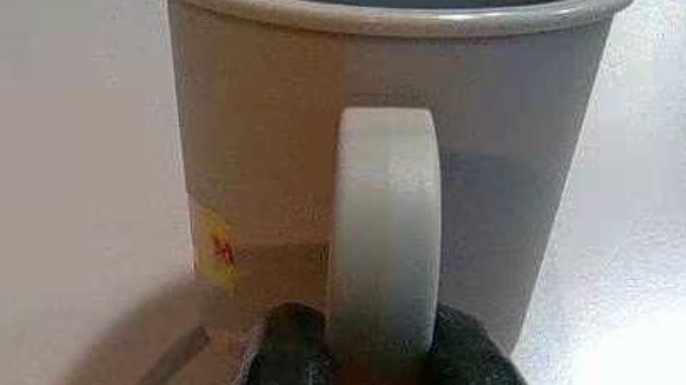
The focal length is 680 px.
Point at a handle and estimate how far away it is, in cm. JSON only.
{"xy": [389, 215], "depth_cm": 7.8}
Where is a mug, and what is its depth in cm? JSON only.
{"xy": [363, 65], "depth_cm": 9.4}
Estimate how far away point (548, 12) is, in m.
0.10
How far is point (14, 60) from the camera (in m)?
0.29
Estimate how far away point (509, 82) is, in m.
0.10
